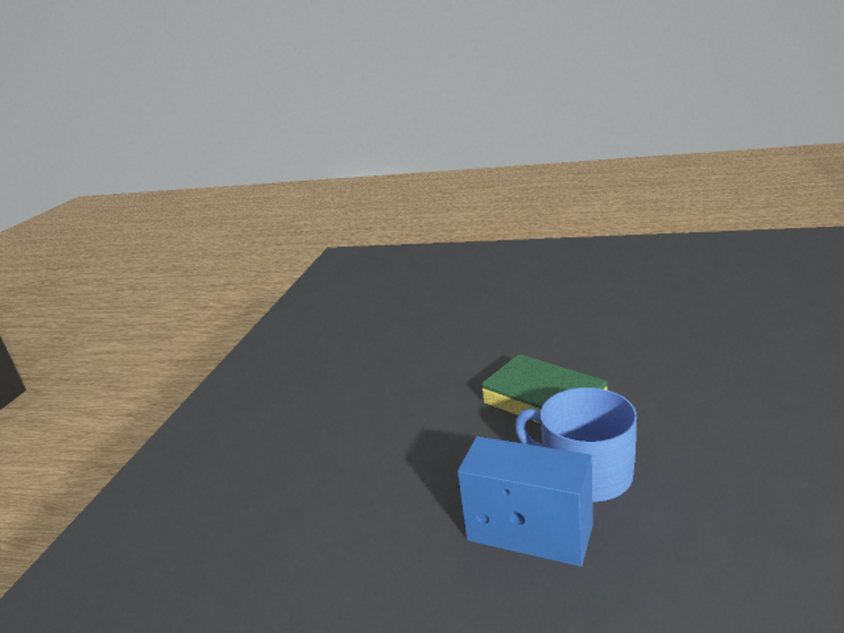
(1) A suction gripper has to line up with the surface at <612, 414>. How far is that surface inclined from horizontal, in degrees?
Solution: 89 degrees.
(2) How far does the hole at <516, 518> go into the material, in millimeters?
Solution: 9 millimeters.
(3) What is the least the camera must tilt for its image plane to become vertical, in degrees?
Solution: 27 degrees.
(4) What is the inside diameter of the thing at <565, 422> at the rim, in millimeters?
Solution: 79 millimeters.
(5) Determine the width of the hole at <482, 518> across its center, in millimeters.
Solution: 12 millimeters.
